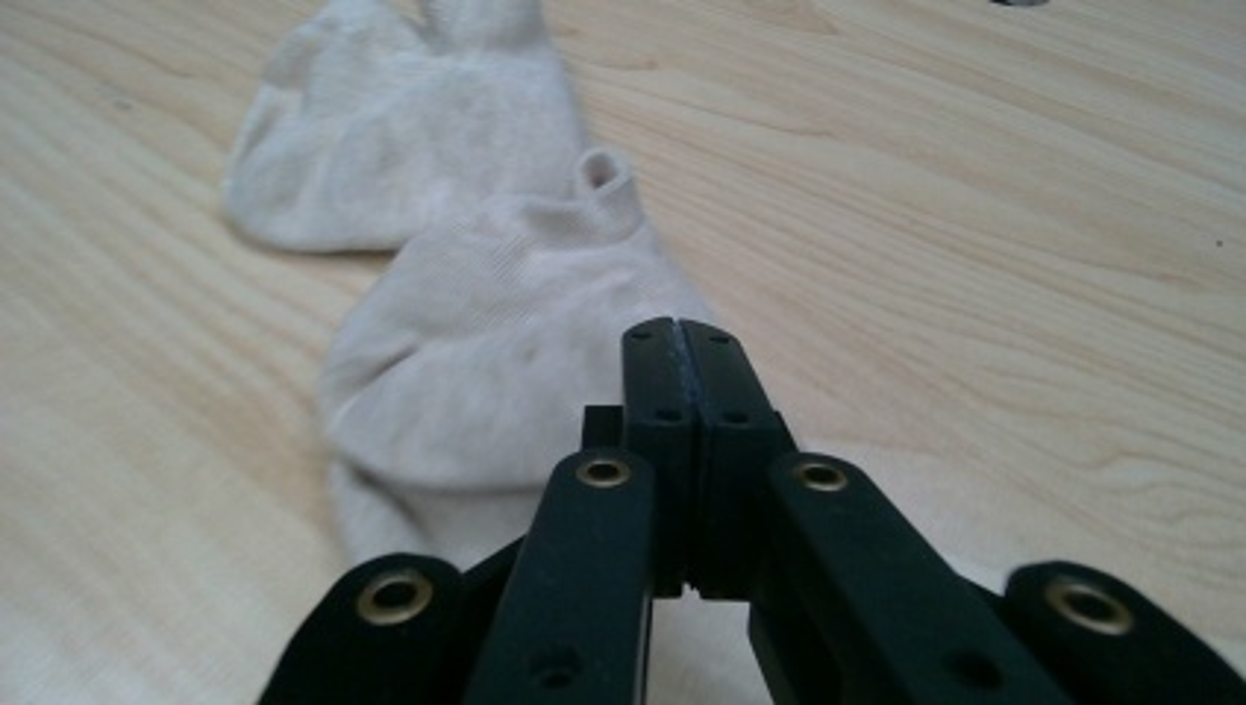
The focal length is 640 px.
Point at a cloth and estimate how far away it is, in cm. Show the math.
Position in the image: (412, 118)
Edges: (245, 126), (580, 126)
Apparent size = 580 - 245 = 335 px
True size ≈ 9.0 cm
Distance = focal length * true size / apparent size = 640 * 9.0 / 335 = 17.2 cm
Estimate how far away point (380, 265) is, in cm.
16.4
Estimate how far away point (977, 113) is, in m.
0.22
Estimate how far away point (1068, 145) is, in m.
0.22
